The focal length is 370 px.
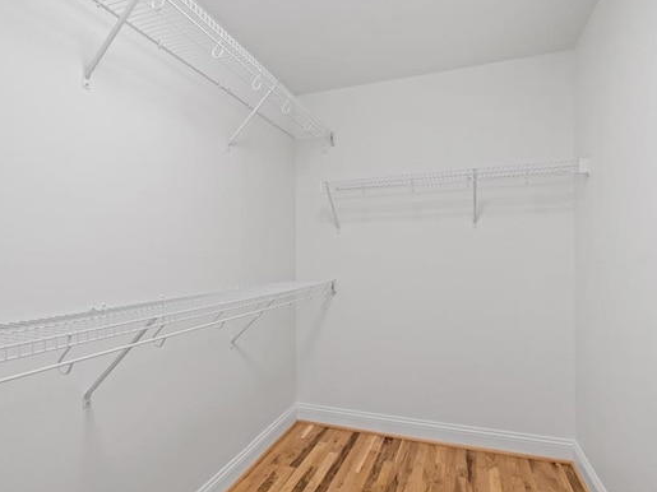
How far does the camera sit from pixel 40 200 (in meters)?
1.06

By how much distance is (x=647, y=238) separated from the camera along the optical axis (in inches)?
50.9

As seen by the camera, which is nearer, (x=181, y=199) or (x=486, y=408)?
(x=181, y=199)

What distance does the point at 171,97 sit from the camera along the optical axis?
156 cm

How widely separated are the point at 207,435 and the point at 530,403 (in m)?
1.78

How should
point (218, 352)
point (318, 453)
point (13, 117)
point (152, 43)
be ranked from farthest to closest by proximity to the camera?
point (318, 453), point (218, 352), point (152, 43), point (13, 117)

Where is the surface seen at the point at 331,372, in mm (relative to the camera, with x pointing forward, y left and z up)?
(2560, -15, -878)

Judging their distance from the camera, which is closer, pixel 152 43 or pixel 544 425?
pixel 152 43

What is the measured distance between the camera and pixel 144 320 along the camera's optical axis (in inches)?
42.3

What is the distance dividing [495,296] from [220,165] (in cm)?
172

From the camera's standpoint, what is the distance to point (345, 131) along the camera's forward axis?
257cm

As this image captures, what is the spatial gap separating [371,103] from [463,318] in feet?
4.92

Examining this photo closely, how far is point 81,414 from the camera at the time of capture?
116 centimetres

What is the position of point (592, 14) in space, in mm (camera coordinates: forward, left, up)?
(1801, -1231, 1080)

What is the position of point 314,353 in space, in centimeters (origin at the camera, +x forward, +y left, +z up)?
(261, 10, -76)

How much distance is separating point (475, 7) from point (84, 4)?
1569mm

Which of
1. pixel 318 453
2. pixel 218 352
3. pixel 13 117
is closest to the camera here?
pixel 13 117

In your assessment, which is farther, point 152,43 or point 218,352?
point 218,352

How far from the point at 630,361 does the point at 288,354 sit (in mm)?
1827

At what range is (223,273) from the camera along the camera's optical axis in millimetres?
1861

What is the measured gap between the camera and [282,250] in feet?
8.16

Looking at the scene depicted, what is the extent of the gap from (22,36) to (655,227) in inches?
78.3

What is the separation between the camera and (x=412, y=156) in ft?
7.95
